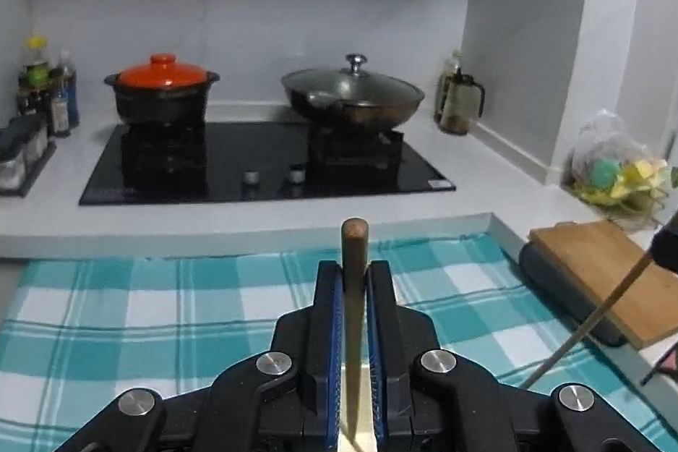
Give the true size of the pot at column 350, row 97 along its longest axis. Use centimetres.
29.8 cm
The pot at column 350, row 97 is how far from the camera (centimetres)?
87.9 cm
